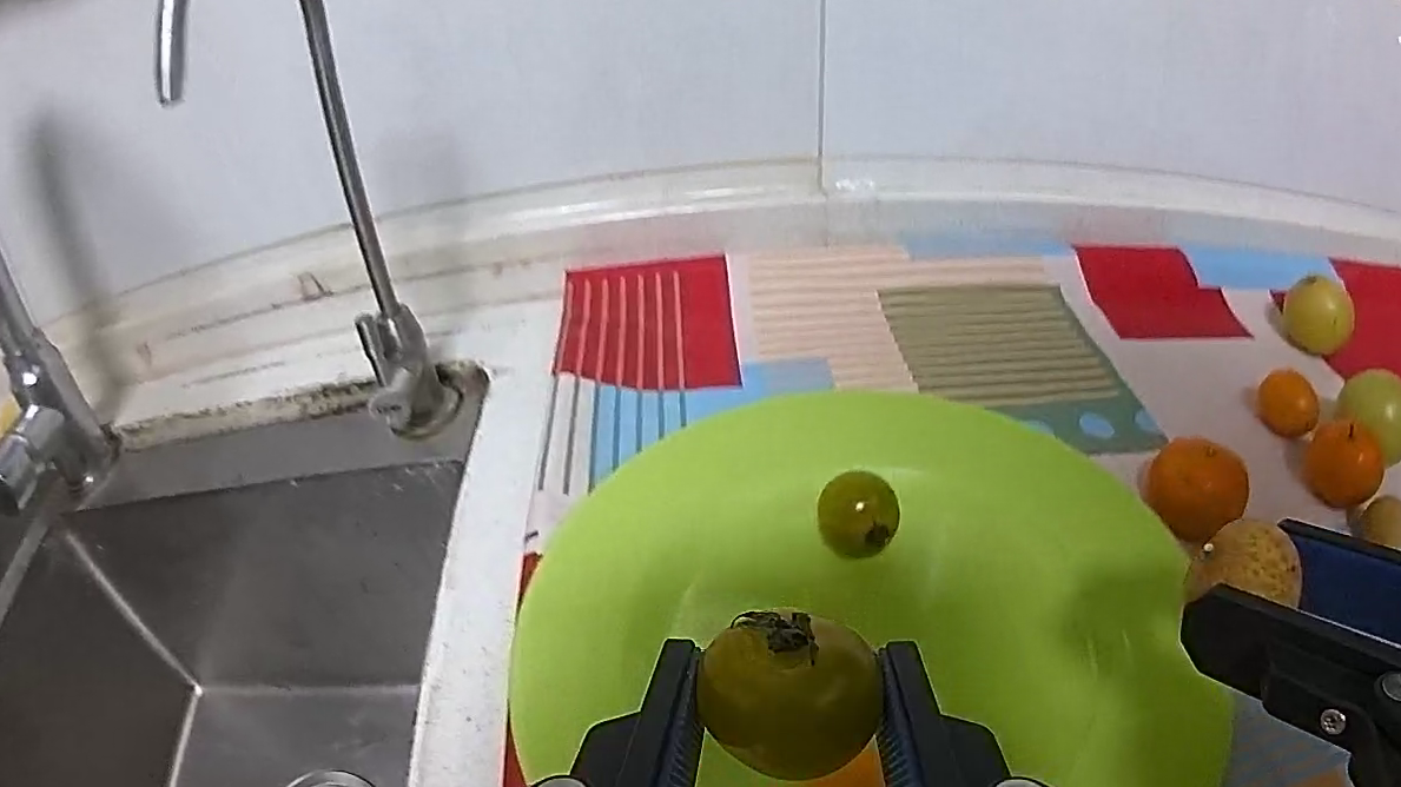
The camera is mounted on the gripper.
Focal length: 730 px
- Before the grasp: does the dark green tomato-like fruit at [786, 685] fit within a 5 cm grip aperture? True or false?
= True
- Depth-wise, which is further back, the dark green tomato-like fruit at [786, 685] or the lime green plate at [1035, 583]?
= lime green plate
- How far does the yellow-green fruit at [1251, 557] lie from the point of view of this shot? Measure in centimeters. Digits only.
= 11.7
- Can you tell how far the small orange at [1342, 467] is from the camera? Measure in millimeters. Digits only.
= 251
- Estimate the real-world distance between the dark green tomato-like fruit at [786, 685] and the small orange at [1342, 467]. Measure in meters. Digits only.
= 0.290
